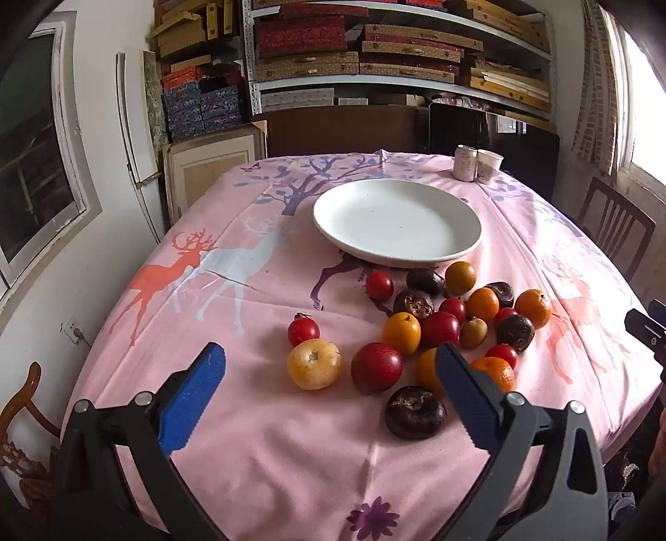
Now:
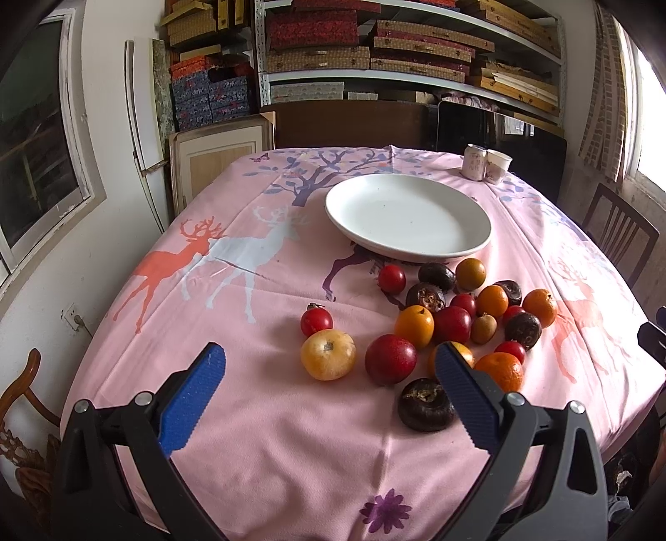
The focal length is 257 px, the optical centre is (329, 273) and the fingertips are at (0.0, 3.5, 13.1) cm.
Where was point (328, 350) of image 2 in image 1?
[313, 360]
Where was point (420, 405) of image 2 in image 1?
[406, 414]
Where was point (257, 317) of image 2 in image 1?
[246, 328]
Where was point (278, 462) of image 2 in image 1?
[266, 470]
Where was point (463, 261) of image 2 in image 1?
[452, 265]
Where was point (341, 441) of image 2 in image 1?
[327, 449]
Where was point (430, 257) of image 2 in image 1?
[418, 262]
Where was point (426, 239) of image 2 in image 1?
[414, 244]
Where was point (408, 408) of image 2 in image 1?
[394, 416]
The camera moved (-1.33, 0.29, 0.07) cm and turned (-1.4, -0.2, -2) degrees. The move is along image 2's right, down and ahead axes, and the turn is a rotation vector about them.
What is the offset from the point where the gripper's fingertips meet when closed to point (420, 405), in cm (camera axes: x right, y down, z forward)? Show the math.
Same point in image 1: (406, 414)
Lens distortion: too large to triangulate
Estimated depth ≈ 15.5 cm
Right of the camera ≈ 6.4 cm
Down from the camera ≈ 9.3 cm
From the fingertips = (right, down, depth) − fingertips = (6.4, 9.3, 15.5) − (0.0, 3.5, 13.1) = (6.4, 5.8, 2.4) cm
If I closed now, would that point be between the fingertips? no
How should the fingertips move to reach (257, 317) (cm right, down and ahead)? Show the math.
Same point in image 1: (246, 328)
Lens distortion: too large to triangulate
Estimated depth ≈ 24.7 cm
Right of the camera ≈ -7.2 cm
Down from the camera ≈ 4.3 cm
From the fingertips = (right, down, depth) − fingertips = (-7.2, 4.3, 24.7) − (0.0, 3.5, 13.1) = (-7.2, 0.8, 11.6) cm
If I closed now, would that point be between the fingertips? no
